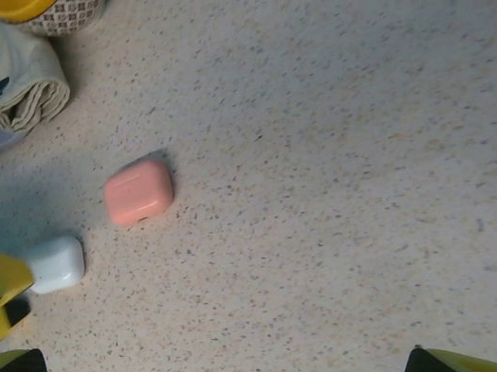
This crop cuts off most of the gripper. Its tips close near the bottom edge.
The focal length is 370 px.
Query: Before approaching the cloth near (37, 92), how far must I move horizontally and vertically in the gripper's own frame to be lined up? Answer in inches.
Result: Left: 6.3 in, up: 1.5 in.
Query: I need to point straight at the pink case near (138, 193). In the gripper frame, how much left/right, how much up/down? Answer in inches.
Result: Left: 2.6 in, down: 1.2 in.
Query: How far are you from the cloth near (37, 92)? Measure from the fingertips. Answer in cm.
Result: 31.9 cm.
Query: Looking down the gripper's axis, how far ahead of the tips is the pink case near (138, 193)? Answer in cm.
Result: 20.3 cm.
